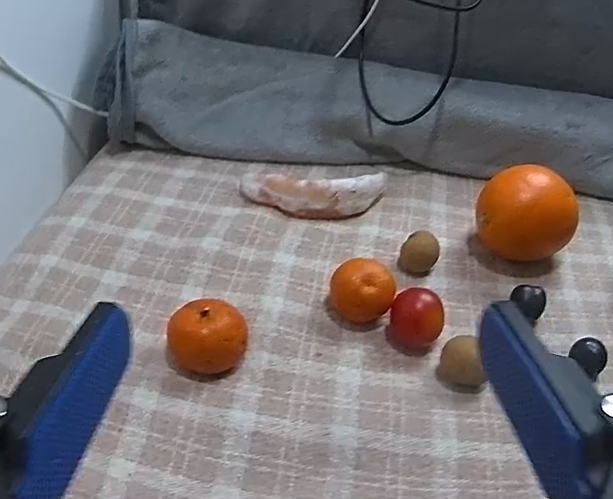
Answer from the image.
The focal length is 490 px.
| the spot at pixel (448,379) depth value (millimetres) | 247 |
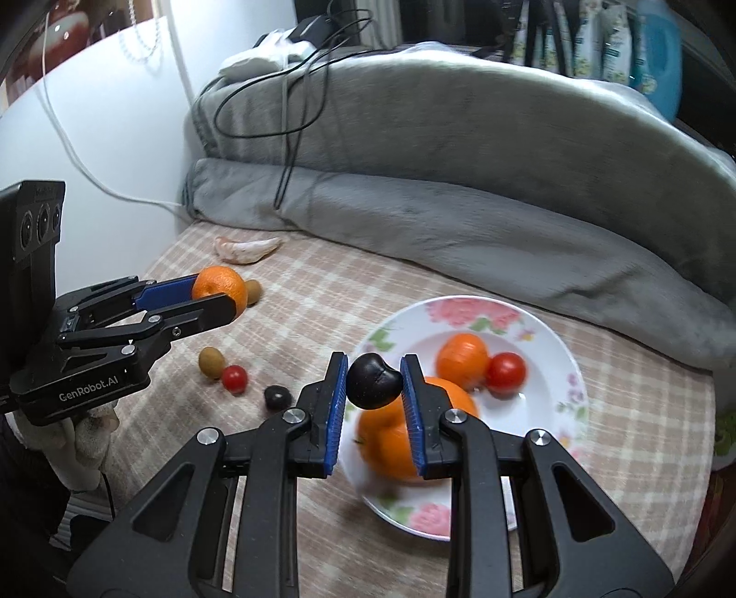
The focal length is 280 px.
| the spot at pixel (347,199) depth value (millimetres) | 288 |
